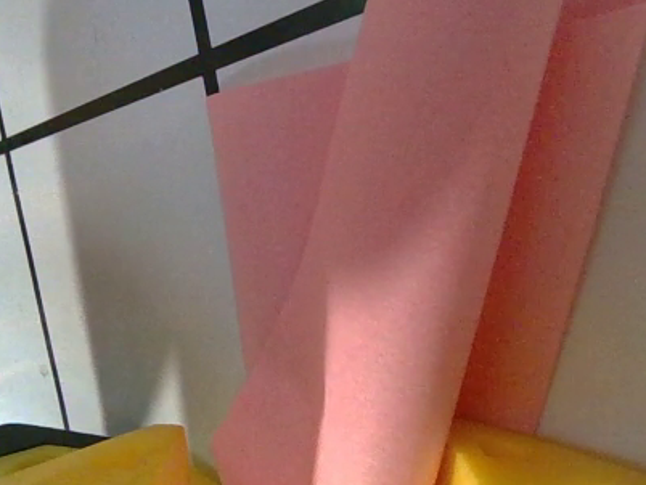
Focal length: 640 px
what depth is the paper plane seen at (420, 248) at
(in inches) 3.2
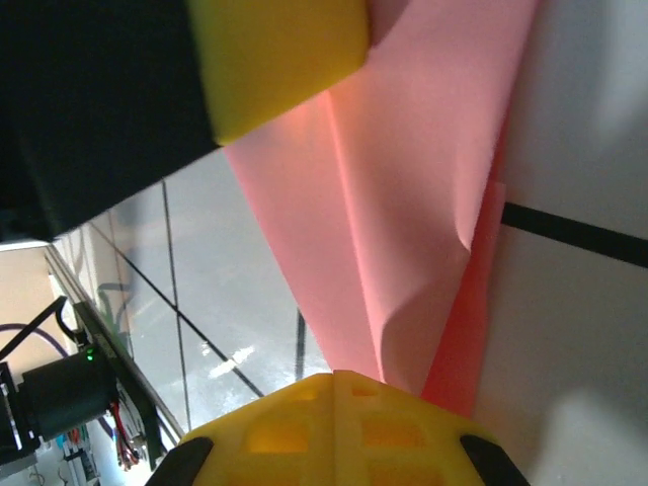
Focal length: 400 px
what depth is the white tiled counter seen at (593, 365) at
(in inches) 2.6
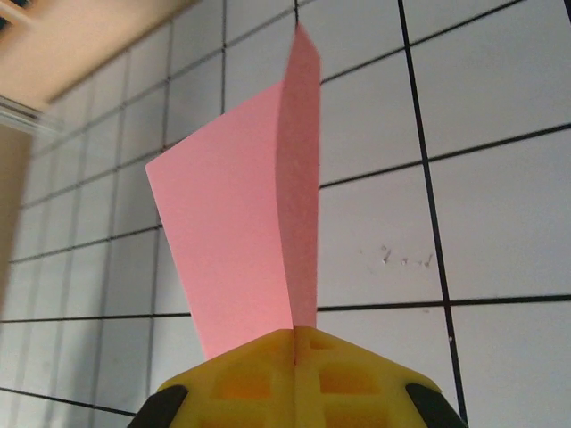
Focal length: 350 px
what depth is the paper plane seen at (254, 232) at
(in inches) 4.8
